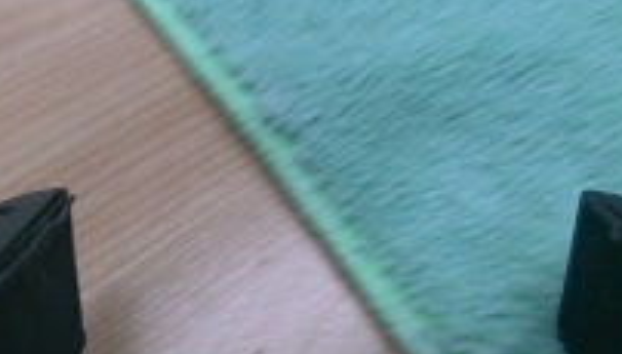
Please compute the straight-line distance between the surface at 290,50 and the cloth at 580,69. ~58 mm
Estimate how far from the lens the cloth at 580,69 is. ~138 mm
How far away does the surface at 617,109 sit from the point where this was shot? ~134 mm
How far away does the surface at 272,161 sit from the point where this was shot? ~125 mm
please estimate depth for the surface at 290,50 ~138 mm
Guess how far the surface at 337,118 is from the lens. ~130 mm
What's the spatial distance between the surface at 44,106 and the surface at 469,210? ~83 mm
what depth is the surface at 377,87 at ~134 mm
